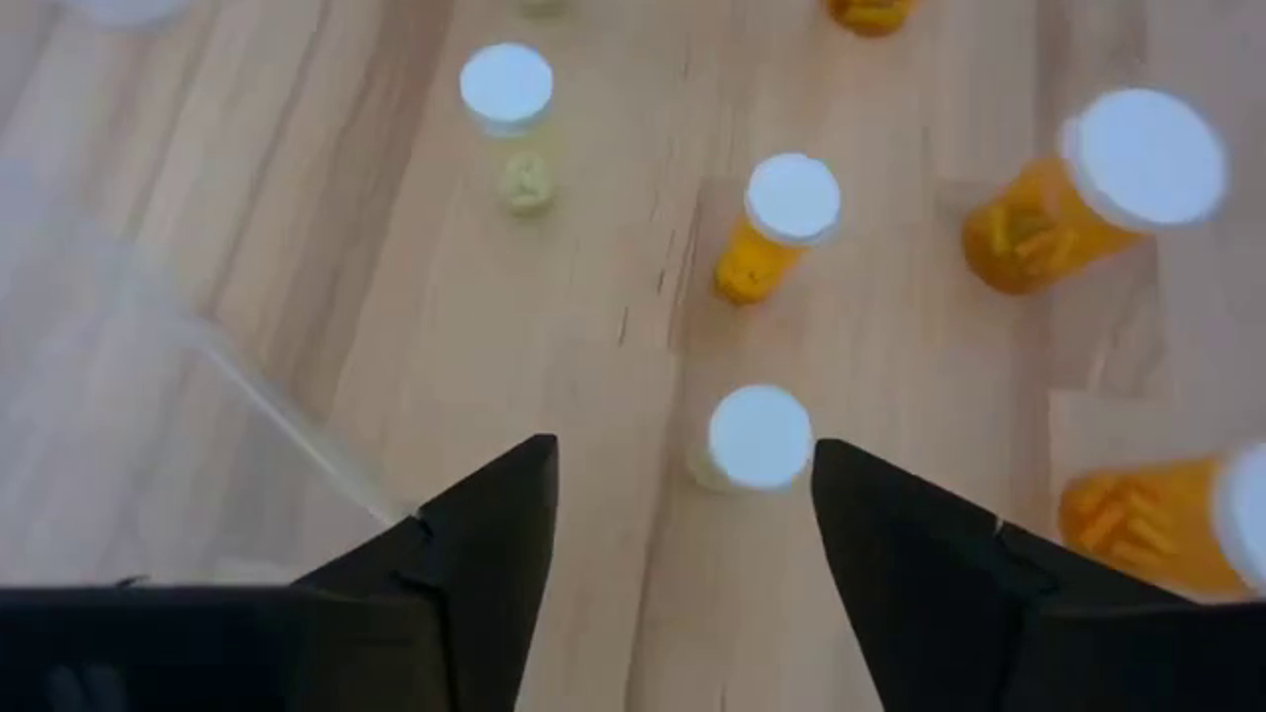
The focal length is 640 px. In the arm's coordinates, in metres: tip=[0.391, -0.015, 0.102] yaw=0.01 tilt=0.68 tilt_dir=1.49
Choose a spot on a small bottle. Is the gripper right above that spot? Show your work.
Small bottle: pixel (758, 436)
Where the gripper would land: (649, 524)
Gap right in the picture: about 0.022 m
Gap up in the picture: about 0.017 m
Picture right, in the arm's axes = (cos(yaw), sin(yaw)) = (cos(0.01), sin(0.01)) = (1.000, 0.010)
Picture up, in the arm's axes = (-sin(yaw), cos(yaw)) = (-0.010, 1.000)
Move = gap right * picture right + gap up * picture up = 0.022 * (1.000, 0.010) + 0.017 * (-0.010, 1.000) = (0.022, 0.017) m
Goal = tip + move = (0.391, -0.015) + (0.022, 0.017) = (0.413, 0.002) m
Length of the move = sqrt(0.022^2 + 0.017^2) = 0.028 m
Lined up (within 0.02 m)? 0.028 >= 0.02, so no
